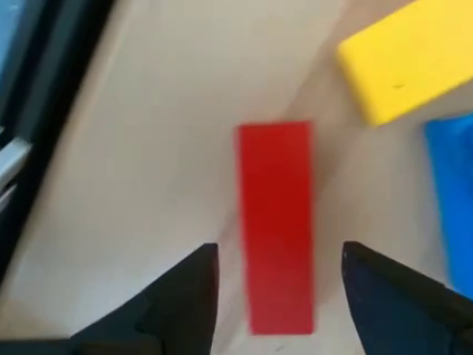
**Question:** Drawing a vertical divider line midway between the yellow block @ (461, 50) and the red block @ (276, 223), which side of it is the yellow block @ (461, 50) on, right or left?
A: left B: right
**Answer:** B

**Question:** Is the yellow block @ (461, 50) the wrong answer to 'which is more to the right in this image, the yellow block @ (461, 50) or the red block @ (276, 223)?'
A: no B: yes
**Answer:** A

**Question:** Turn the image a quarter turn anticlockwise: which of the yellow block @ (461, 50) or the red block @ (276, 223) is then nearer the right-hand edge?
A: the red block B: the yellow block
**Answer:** A

